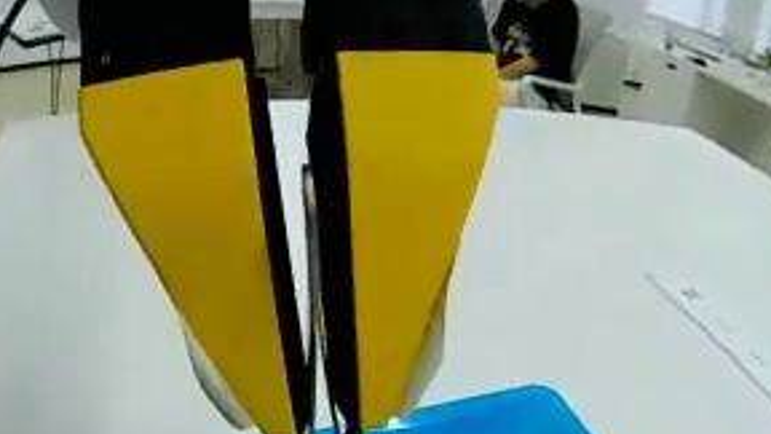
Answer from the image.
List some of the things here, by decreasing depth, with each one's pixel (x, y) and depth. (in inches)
- white cabinet: [657, 87]; 107.6 in
- white office chair: [595, 22]; 79.8 in

